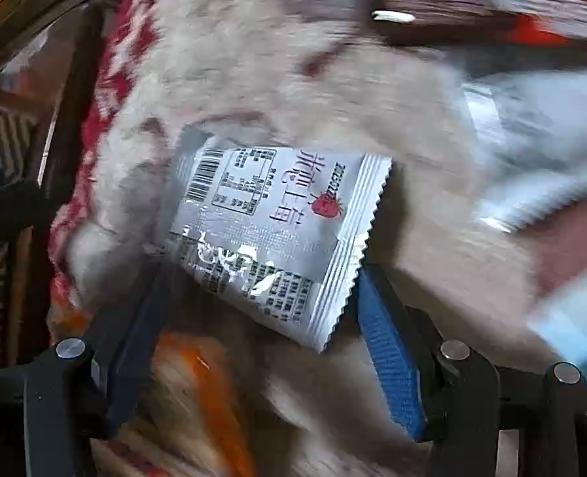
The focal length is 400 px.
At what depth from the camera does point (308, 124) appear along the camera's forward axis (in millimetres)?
145

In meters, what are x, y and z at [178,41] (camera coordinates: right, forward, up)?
(-0.060, 0.188, 0.103)

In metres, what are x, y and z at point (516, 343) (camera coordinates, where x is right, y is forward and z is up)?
(0.067, 0.106, -0.034)

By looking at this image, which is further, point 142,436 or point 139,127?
point 139,127

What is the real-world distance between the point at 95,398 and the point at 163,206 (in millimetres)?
122

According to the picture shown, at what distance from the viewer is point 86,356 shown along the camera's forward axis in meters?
0.074

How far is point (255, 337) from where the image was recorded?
132mm

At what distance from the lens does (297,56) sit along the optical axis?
150 mm

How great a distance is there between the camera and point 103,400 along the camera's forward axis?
68mm

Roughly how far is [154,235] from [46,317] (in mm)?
165

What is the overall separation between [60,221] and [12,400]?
221 mm

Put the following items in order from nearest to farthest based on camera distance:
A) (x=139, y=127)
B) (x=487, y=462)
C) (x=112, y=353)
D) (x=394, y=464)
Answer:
(x=487, y=462) → (x=112, y=353) → (x=394, y=464) → (x=139, y=127)

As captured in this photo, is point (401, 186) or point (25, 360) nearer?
point (401, 186)

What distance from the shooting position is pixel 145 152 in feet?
0.635

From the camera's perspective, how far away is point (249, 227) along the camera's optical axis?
0.478ft

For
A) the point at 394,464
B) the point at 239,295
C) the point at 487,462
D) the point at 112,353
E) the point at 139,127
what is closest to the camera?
the point at 487,462

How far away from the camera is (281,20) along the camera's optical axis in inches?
6.16

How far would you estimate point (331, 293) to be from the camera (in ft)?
0.401

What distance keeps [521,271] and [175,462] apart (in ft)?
0.430

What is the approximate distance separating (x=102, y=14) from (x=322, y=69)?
244 mm

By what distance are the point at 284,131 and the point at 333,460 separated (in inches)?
4.86

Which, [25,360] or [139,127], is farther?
[25,360]

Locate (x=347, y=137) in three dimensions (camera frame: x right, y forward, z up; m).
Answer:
(0.019, 0.137, 0.035)
